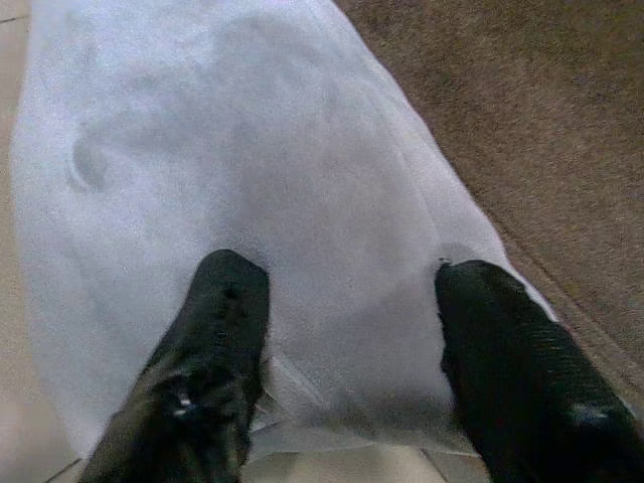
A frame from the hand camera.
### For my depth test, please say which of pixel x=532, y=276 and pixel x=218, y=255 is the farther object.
pixel x=532, y=276

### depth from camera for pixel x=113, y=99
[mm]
124 millimetres

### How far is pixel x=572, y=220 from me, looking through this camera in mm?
128 millimetres

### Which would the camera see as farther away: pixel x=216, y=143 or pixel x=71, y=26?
pixel x=71, y=26

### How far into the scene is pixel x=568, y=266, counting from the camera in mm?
125 millimetres

